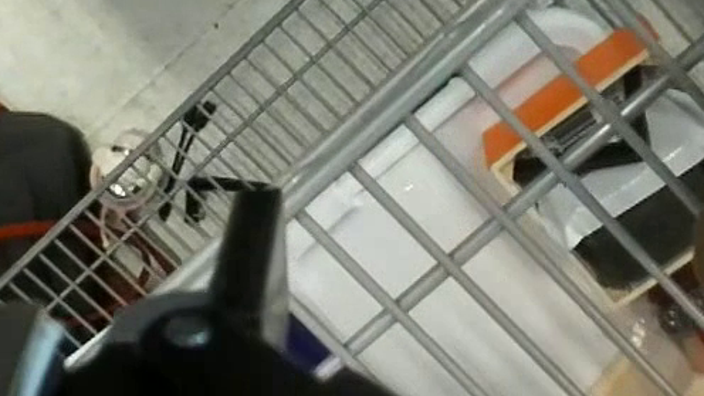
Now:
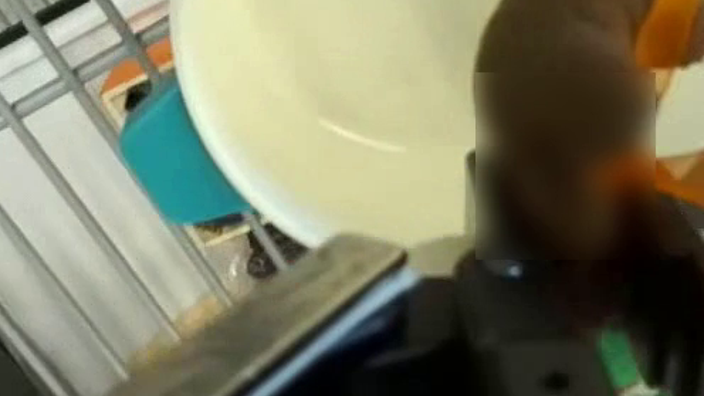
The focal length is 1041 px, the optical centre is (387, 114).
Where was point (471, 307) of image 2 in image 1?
on the gripper
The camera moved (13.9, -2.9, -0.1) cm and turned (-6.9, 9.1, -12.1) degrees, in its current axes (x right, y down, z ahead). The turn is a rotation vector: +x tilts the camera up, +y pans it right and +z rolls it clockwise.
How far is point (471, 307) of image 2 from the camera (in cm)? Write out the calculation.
Same point in image 1: it moves with the camera, so can't triangulate
Estimated depth: about 12.0 cm
